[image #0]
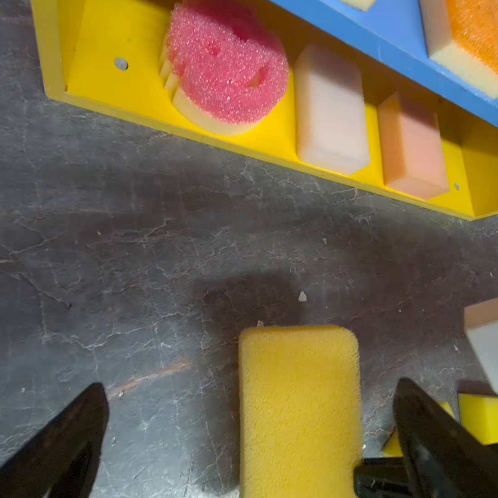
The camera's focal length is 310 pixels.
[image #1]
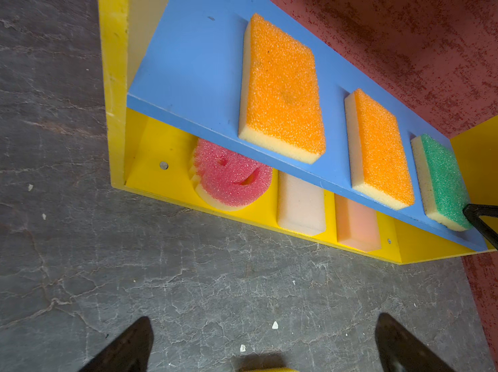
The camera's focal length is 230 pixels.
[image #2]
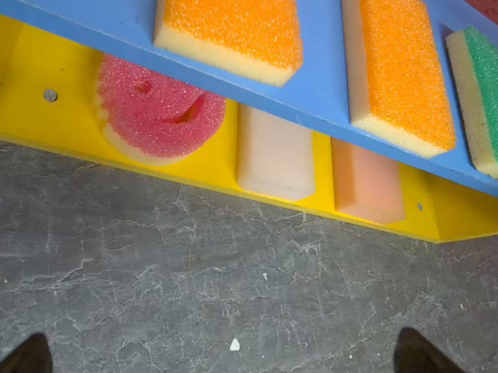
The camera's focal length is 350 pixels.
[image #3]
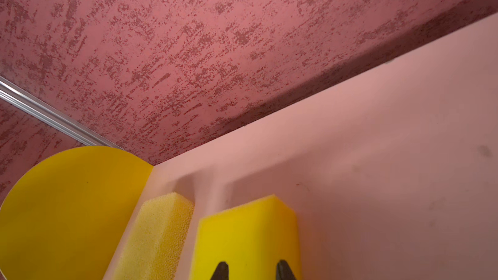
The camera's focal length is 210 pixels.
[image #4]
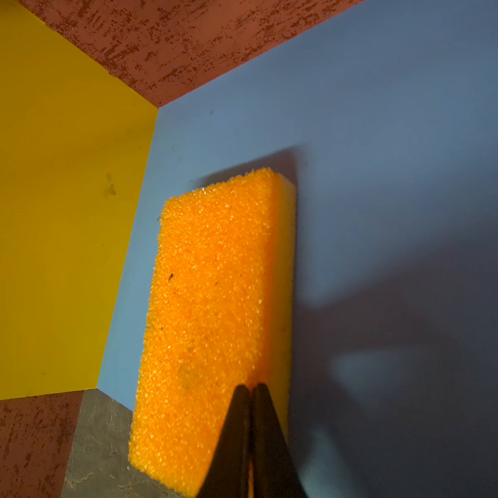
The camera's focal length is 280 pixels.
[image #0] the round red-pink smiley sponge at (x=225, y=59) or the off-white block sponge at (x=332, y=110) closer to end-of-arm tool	The round red-pink smiley sponge
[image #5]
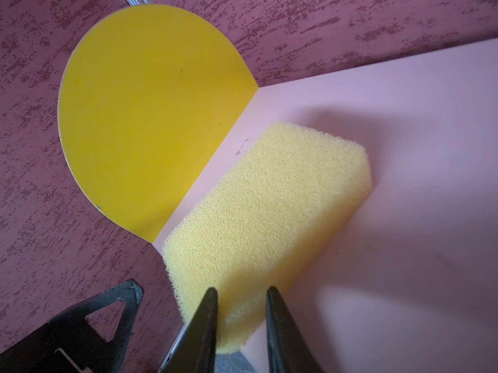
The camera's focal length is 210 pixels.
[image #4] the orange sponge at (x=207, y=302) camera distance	11.6 cm
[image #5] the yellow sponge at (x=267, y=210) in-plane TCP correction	Right by 1.5 cm and up by 2.8 cm
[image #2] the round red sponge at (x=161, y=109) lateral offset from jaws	Left by 4.3 cm
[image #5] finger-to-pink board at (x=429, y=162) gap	11.0 cm
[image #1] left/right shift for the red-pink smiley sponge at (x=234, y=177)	Left by 3.3 cm
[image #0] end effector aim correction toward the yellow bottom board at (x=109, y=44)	Left by 10.4 cm and up by 9.5 cm
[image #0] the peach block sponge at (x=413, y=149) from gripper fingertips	32.6 cm
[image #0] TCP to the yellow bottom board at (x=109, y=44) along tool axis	20.5 cm
